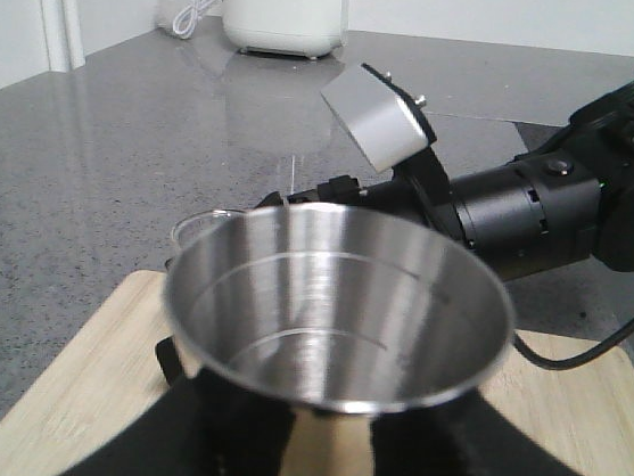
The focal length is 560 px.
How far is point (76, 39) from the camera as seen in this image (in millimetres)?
775

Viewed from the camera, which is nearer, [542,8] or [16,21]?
[16,21]

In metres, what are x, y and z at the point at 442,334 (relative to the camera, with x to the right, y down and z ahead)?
(0.025, 0.019, 0.112)

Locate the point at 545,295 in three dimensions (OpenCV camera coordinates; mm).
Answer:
(149, 37, 368)

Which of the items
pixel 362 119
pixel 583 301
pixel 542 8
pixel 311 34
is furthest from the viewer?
pixel 542 8

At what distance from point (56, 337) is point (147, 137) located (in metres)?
0.310

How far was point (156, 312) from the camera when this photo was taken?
0.295 m

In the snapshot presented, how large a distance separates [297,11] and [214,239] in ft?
2.789

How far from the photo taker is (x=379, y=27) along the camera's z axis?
1224mm

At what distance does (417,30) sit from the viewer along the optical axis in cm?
121.7

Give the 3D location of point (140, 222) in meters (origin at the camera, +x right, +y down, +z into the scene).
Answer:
(-0.129, -0.011, 0.414)

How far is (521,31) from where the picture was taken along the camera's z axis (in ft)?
3.917

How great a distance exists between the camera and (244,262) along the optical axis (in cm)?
11.3

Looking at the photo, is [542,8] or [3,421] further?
[542,8]

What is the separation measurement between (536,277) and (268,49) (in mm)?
681

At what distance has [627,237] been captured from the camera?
26.3cm

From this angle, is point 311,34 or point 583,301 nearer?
point 583,301

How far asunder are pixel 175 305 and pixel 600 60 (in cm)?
123.7

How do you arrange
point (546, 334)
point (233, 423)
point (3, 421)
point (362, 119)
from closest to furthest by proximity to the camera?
point (233, 423)
point (362, 119)
point (3, 421)
point (546, 334)

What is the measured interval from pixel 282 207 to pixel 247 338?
2.8 centimetres

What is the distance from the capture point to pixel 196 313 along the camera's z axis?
0.100 metres

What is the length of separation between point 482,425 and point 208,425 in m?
0.038

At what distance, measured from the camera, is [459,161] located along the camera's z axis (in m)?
0.575
